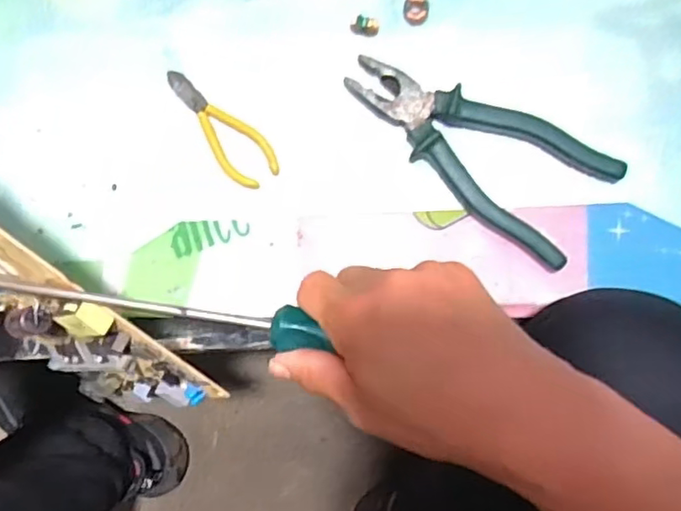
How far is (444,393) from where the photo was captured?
0.240 meters

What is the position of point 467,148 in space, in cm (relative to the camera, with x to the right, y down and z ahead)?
(9.6, -8.2, 46.2)

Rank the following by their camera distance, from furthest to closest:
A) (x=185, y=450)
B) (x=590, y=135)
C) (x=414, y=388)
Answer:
(x=185, y=450) → (x=590, y=135) → (x=414, y=388)

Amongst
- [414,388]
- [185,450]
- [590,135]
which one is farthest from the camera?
[185,450]

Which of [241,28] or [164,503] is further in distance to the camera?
[164,503]

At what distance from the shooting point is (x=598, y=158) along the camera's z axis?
40.9 cm

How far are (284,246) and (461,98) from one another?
0.529 ft

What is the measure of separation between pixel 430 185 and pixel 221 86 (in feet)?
0.560

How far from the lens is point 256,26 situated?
44.9 cm

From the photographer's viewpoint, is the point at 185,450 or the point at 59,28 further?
the point at 185,450

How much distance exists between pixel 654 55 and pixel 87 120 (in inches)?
16.19

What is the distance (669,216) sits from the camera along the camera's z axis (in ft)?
1.373

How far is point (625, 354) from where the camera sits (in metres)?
0.348

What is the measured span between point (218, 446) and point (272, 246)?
14.87 inches

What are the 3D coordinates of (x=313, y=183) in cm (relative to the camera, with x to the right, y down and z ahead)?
(-2.0, -5.3, 44.2)

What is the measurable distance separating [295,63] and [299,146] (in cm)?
6.2

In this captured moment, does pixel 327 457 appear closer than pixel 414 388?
No

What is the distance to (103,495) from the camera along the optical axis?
0.541m

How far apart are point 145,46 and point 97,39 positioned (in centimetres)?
3.6

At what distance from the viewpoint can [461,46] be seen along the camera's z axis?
0.425 metres

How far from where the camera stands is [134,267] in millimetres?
441

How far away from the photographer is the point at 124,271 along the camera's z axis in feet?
1.449

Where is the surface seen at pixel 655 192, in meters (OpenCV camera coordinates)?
(0.218, -0.043, 0.419)
